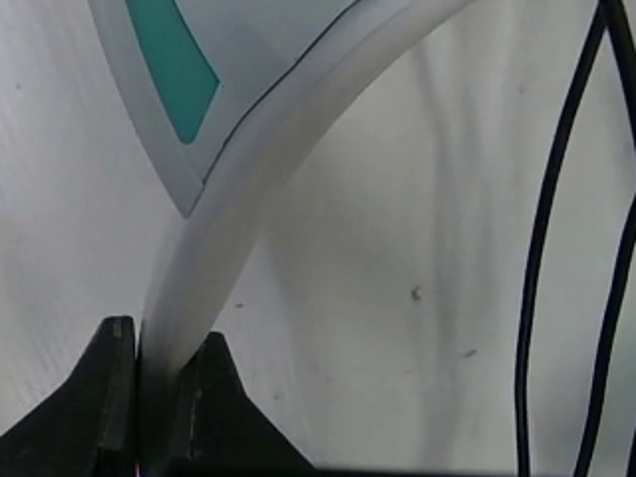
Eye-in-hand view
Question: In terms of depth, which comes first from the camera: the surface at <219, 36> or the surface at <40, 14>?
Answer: the surface at <219, 36>

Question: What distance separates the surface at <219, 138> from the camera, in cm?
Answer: approx. 11.3 cm

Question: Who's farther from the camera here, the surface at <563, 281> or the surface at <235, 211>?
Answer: the surface at <563, 281>

